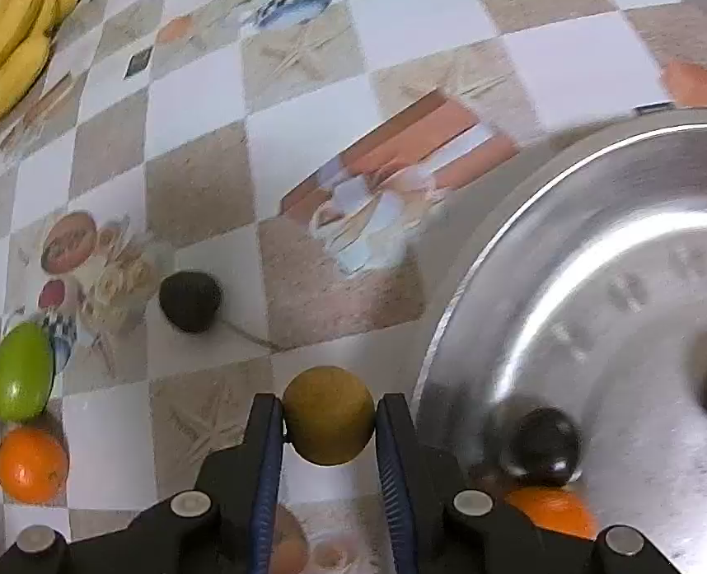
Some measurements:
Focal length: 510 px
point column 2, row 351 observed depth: 226 millimetres
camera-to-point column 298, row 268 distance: 214 millimetres
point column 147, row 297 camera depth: 238 millimetres
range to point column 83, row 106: 308 millimetres
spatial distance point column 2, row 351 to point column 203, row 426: 130 millimetres
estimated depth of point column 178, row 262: 237 millimetres
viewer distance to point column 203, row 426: 208 millimetres
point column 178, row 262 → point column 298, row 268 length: 67 millimetres
